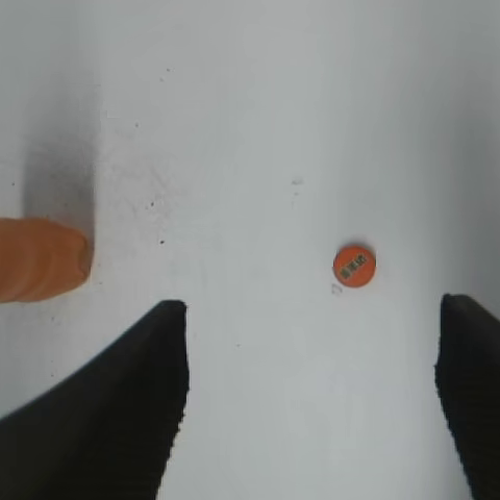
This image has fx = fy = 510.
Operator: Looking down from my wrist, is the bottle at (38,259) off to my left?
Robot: yep
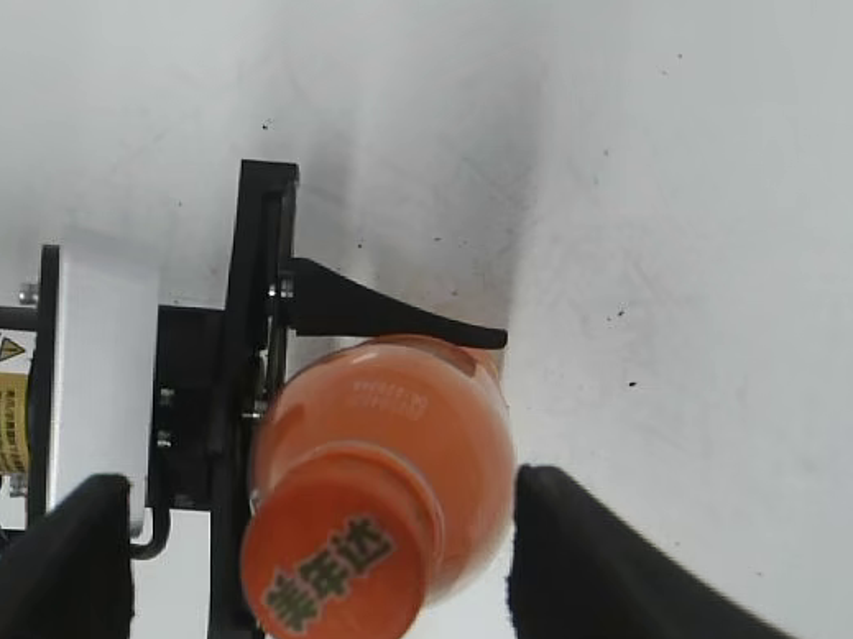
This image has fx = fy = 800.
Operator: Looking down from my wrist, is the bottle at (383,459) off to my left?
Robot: nope
